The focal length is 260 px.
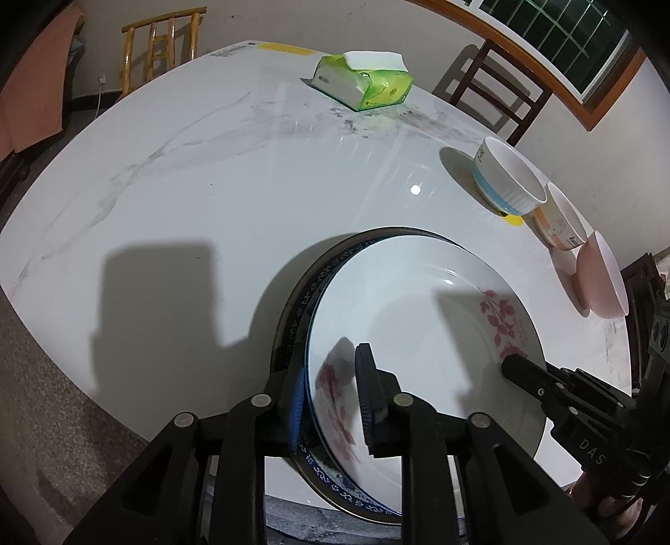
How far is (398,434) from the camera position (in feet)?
0.223

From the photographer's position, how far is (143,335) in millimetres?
127

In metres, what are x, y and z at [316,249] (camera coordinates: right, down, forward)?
(-0.013, -0.026, 0.184)

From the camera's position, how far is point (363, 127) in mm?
277

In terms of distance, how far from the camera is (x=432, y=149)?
30.0 cm

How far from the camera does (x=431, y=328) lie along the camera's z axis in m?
0.167

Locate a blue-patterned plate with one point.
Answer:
[312, 289]

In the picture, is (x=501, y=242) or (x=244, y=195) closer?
(x=244, y=195)

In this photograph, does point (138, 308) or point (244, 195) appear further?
point (244, 195)

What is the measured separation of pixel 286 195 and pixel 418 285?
124mm

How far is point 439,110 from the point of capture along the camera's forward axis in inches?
15.68

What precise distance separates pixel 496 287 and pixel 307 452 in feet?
0.548

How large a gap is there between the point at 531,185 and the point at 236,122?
0.390 meters

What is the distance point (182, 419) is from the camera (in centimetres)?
6.5

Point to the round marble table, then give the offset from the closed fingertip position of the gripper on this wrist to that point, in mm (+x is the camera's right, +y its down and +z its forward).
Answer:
(210, 189), offset (-101, -113, 52)

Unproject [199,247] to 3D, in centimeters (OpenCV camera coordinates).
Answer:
(-9.3, -2.6, 16.1)

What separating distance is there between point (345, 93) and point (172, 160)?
24.0cm

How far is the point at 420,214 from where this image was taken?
0.758 ft

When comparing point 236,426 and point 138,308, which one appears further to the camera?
point 138,308
